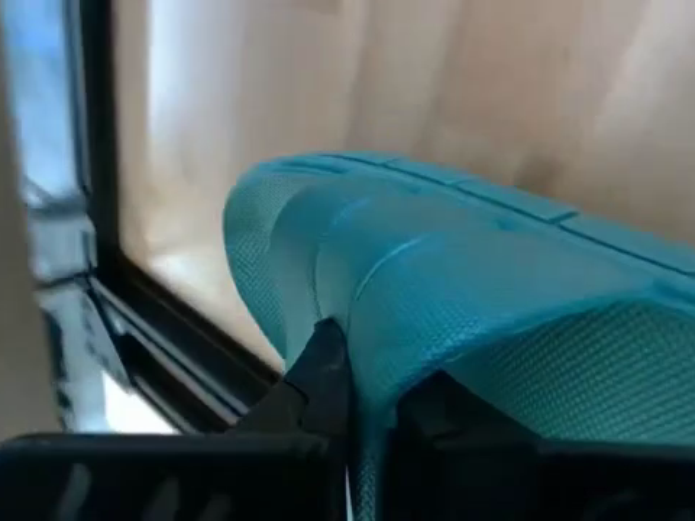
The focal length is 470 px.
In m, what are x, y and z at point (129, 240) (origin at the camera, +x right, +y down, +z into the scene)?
(-0.141, -0.013, 0.293)

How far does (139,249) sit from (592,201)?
0.824ft

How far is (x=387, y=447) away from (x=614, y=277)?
0.166ft

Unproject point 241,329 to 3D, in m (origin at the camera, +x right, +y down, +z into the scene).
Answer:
(-0.058, 0.037, 0.251)

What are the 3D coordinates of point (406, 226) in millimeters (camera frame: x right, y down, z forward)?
(13, -7, 104)

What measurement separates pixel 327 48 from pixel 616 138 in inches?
4.00

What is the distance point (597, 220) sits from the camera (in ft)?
0.37

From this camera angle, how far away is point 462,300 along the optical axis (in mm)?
79

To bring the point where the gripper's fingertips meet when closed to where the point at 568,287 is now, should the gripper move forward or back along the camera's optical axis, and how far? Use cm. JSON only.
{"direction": "back", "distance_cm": 3.0}

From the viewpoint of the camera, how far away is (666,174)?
13.0cm

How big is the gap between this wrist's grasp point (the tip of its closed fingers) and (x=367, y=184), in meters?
0.05

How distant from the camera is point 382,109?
0.17 m

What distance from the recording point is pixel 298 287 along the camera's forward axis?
0.438 feet

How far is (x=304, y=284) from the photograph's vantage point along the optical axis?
0.13m

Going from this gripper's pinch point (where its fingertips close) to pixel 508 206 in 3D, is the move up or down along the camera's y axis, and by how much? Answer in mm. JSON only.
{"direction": "up", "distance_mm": 33}

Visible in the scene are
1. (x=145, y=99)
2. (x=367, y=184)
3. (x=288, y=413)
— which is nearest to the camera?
(x=288, y=413)

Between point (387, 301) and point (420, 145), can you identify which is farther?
point (420, 145)

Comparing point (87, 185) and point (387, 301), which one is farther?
point (87, 185)

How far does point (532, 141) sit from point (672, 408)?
0.266 feet

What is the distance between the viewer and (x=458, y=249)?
3.65 inches

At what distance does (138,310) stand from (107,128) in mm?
113

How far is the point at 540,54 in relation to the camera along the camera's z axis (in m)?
0.14

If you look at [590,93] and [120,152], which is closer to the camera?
[590,93]

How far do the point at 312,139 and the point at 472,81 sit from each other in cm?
6.7

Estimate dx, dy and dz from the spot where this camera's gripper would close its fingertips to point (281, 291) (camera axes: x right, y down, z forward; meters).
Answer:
(-0.022, -0.010, 0.037)

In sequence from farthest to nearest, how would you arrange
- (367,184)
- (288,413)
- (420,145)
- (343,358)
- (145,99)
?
1. (145,99)
2. (420,145)
3. (367,184)
4. (343,358)
5. (288,413)

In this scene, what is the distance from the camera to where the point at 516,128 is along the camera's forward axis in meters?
0.15
